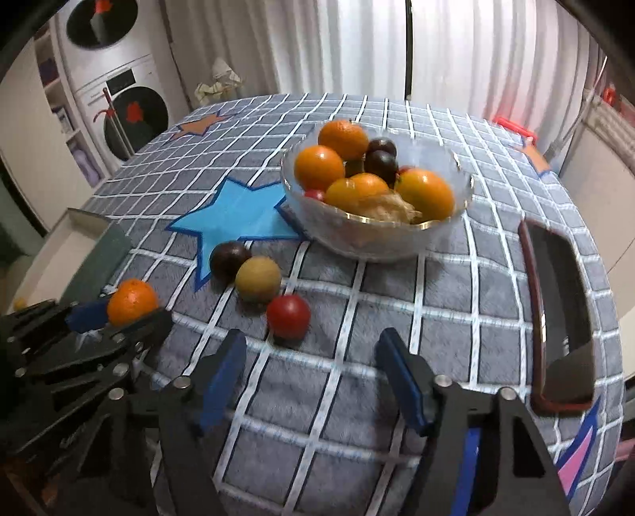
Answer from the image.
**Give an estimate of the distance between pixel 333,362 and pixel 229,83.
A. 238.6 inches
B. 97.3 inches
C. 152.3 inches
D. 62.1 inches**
D

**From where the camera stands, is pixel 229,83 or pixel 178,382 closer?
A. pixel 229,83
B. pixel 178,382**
B

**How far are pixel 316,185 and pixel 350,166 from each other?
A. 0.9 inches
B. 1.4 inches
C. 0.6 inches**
B

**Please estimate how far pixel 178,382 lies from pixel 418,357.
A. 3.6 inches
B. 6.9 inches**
A

